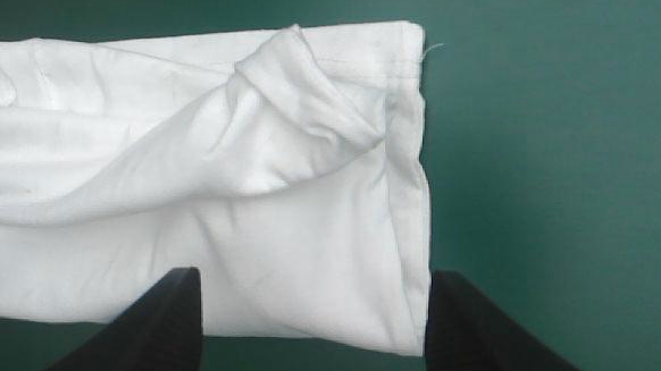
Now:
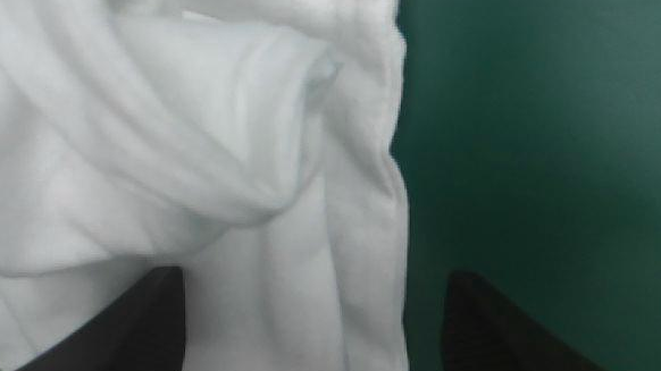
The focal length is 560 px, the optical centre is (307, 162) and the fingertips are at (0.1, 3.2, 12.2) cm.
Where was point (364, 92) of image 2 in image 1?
[403, 128]
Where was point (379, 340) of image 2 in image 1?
[415, 280]
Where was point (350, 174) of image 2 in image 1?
[394, 178]
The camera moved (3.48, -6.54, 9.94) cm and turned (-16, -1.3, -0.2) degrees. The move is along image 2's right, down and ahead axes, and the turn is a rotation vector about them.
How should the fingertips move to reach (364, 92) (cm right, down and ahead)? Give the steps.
Match in image 1: (403, 128)
Lens distortion: small
Without the rotation = (403, 128) rotated by (16, 1.3, 0.2) degrees = (423, -36)
Parallax in y = -36 - 92 = -128 px
Pixels from centre = -36 - 162 = -198 px
Depth = (focal length · move down - pixels from centre · move ahead) / parallax = (560 · (-6.54) - (-198) · 9.94) / (-128) = (-3662.4 - (-1968.12)) / (-128) = -1694.28 / (-128) = 13.2 cm
Right of the camera = (x - centre x) · depth / focal length = (364 - 307) · 13.2 / 560 = 1.3 cm
Down from the camera = (y - centre y) · depth / focal length = (92 - 162) · 13.2 / 560 = -1.6 cm
Offset = (right, down, depth) - fingertips = (1.3, -1.6, 13.2) - (0.1, 3.2, 12.2) = (1.2, -4.8, 1.0) cm
Between the fingers? no
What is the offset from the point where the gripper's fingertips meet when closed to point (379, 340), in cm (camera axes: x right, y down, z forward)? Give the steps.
Match in image 1: (415, 280)
Lens distortion: small
Without the rotation = (415, 280) rotated by (16, 1.3, 0.2) degrees = (426, 122)
Parallax in y = 122 - 340 = -218 px
Pixels from centre = 122 - 162 = -40 px
Depth = (focal length · move down - pixels from centre · move ahead) / parallax = (560 · (-6.54) - (-40) · 9.94) / (-218) = (-3662.4 - (-397.6)) / (-218) = -3264.8 / (-218) = 15.0 cm
Right of the camera = (x - centre x) · depth / focal length = (379 - 307) · 15.0 / 560 = 1.9 cm
Down from the camera = (y - centre y) · depth / focal length = (340 - 162) · 15.0 / 560 = 4.8 cm
Offset = (right, down, depth) - fingertips = (1.9, 4.8, 15.0) - (0.1, 3.2, 12.2) = (1.8, 1.6, 2.8) cm
Between the fingers? no
